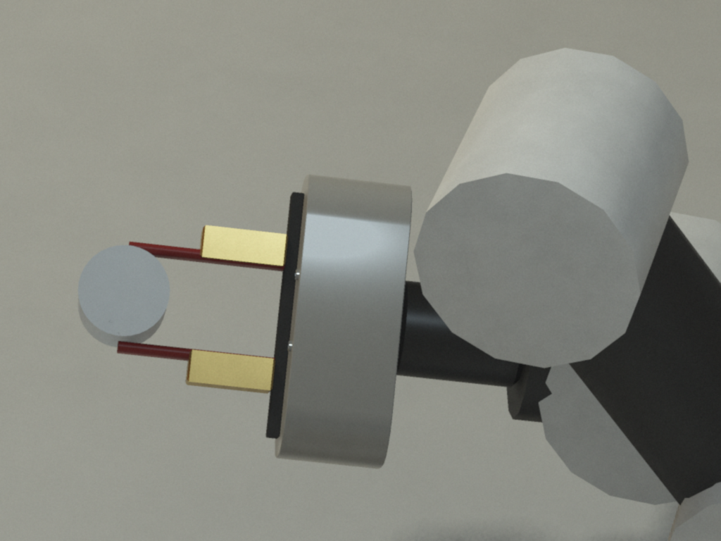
**the depth at the cylinder at column 122, row 295, in metres? Just the number.**
1.25

**As seen in the photo, which lies farther from the camera: the spot at column 346, row 129 or the spot at column 707, row 373?**
spot at column 346, row 129

**which one closer to camera, the spot at column 362, row 174 or the spot at column 389, row 331?**
spot at column 389, row 331

**The spot at column 687, row 367 is how far from the camera, in metres? Just the number.**
1.16

**Camera distance of the spot at column 432, row 373, in metres? Just the number.**
1.28

**Tell me the distance from the camera to the spot at column 388, row 382. Use metres. Just the number.**
1.25

